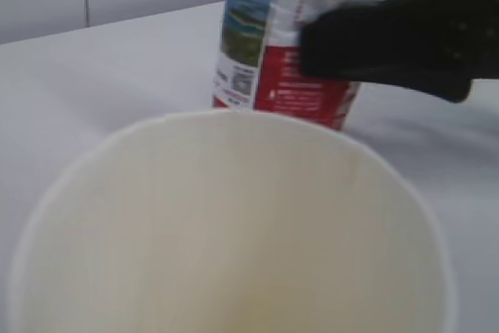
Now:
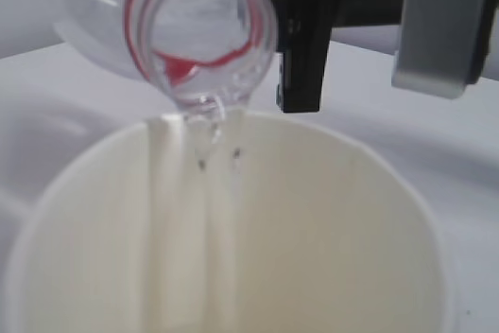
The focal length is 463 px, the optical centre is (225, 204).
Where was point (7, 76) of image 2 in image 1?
[130, 36]
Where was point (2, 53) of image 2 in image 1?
[122, 15]
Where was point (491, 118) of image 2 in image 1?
out of view
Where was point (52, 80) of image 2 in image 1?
[170, 43]
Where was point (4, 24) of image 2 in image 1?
out of view
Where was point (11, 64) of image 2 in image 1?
[132, 26]
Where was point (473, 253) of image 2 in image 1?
out of view
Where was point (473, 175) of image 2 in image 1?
out of view
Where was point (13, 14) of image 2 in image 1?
out of view
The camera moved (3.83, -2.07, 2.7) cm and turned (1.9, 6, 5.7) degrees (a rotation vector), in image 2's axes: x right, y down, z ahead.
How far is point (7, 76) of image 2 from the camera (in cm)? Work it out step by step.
Same point in image 1: (130, 36)
Lens distortion: small
Corrected for the turn = (130, 36) rotated by (-1.9, -6, -5.7) degrees = (64, 61)
Parallax in x = 64 − 7 = 57 px
Pixels from centre = 64 − 225 = -161 px
Depth = (focal length × move right − pixels from centre × move ahead) / parallax = (463 × 3.83 − (-161) × 2.7) / 57 = (1773.29 − (-434.7)) / 57 = 2207.99 / 57 = 38.7 cm
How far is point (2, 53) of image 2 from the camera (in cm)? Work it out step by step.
Same point in image 1: (122, 15)
Lens distortion: small
Corrected for the turn = (122, 15) rotated by (-1.9, -6, -5.7) degrees = (53, 41)
Parallax in x = 53 − 2 = 51 px
Pixels from centre = 53 − 225 = -172 px
Depth = (focal length × move right − pixels from centre × move ahead) / parallax = (463 × 3.83 − (-172) × 2.7) / 51 = (1773.29 − (-464.4)) / 51 = 2237.69 / 51 = 43.9 cm
